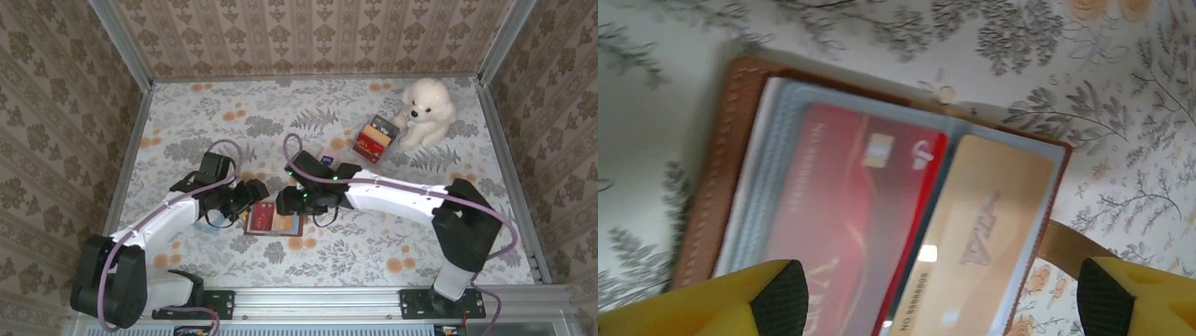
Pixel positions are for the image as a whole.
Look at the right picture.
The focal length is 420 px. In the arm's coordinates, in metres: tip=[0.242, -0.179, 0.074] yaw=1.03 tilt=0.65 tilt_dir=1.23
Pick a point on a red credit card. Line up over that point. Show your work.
Red credit card: pixel (852, 225)
Spot straight below the gripper: (850, 198)
Gap right in the image ≈ 0.000 m
Gap up in the image ≈ -0.010 m
Image right, in the arm's axes = (cos(yaw), sin(yaw)) = (cos(1.03), sin(1.03)) = (0.515, 0.857)
Image up, in the arm's axes = (-sin(yaw), cos(yaw)) = (-0.857, 0.515)
Move = gap right × image right + gap up × image up = 0.000 × (0.515, 0.857) + (-0.010) × (-0.857, 0.515) = (0.009, -0.005) m
New position = tip + move = (0.242, -0.179) + (0.009, -0.005) = (0.251, -0.184) m
Length of the move = √(0.009² + (-0.005)²) = 0.010 m
Lined up to begin with (within 0.02 m)? 0.010 < 0.02, so yes
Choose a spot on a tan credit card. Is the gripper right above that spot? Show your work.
Tan credit card: pixel (982, 237)
Spot straight below the gripper: (850, 198)
Gap right in the image ≈ 0.056 m
Gap up in the image ≈ -0.037 m
Image right, in the arm's axes = (cos(yaw), sin(yaw)) = (cos(1.03), sin(1.03)) = (0.515, 0.857)
Image up, in the arm's axes = (-sin(yaw), cos(yaw)) = (-0.857, 0.515)
Move = gap right × image right + gap up × image up = 0.056 × (0.515, 0.857) + (-0.037) × (-0.857, 0.515) = (0.061, 0.029) m
New position = tip + move = (0.242, -0.179) + (0.061, 0.029) = (0.303, -0.150) m
Length of the move = √(0.061² + 0.029²) = 0.068 m
Lined up (within 0.02 m)? 0.068 ≥ 0.02, so no
